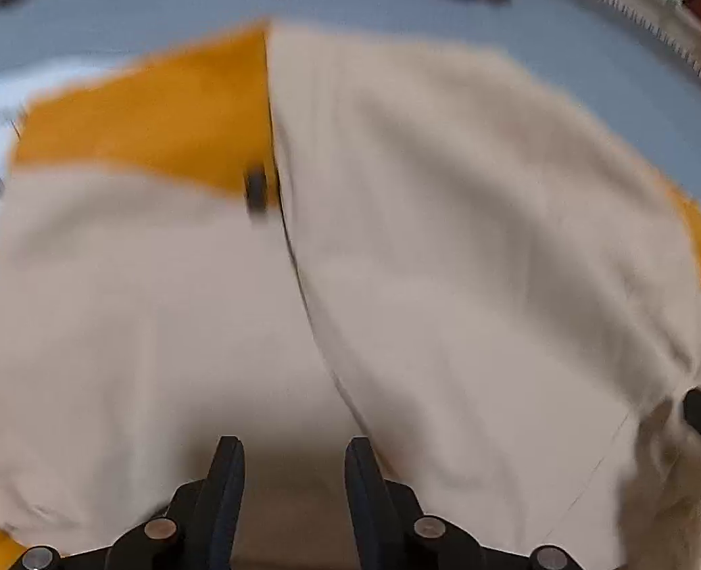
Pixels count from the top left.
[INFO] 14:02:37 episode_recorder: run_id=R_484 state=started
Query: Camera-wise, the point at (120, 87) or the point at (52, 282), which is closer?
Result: point at (52, 282)
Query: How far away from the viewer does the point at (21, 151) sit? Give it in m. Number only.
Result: 0.187
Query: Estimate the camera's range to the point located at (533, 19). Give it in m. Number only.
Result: 0.461
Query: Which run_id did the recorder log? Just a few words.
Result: Run ID R_484
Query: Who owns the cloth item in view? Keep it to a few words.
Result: Can't tell from the photo.
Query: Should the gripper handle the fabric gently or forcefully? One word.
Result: Gently
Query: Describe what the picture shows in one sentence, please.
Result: A gripper's two black fingers are over a beige cloth item with mustard-yellow sections, lying on a blue-grey surface.
